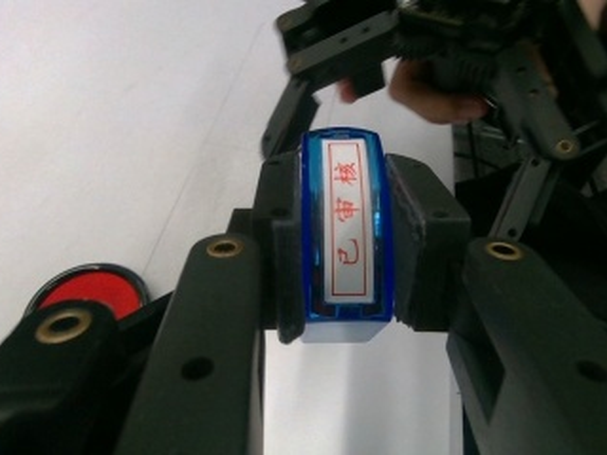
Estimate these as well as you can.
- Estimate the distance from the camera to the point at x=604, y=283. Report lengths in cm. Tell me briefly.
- Around 27.6 cm.
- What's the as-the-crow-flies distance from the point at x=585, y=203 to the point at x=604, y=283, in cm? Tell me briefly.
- About 5.6 cm, straight-line.
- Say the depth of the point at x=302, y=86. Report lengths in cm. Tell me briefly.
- Looks like 18.1 cm.
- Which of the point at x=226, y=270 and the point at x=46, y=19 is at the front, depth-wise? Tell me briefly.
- The point at x=226, y=270.
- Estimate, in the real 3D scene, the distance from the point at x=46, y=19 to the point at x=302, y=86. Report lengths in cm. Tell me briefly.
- That's roughly 37.4 cm.
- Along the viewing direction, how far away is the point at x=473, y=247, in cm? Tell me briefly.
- Around 7.8 cm.
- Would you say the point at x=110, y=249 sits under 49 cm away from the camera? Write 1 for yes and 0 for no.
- 1
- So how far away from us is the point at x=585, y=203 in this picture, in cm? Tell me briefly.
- Looks like 28.0 cm.
